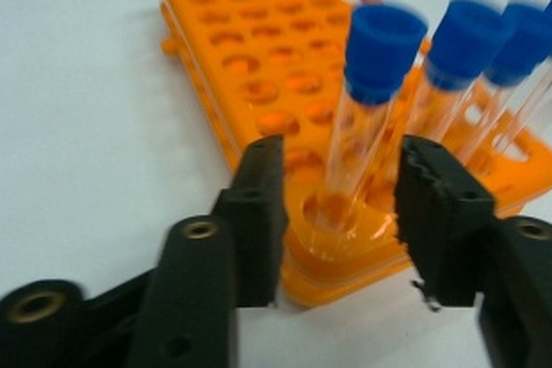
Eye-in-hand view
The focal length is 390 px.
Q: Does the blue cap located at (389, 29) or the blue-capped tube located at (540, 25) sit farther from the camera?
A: It would be the blue-capped tube.
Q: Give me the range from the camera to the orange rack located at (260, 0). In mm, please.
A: It's roughly 229mm from the lens.
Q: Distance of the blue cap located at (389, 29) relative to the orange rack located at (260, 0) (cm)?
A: Straight line: 17.5cm.
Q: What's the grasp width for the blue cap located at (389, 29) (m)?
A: Probably around 0.014m.
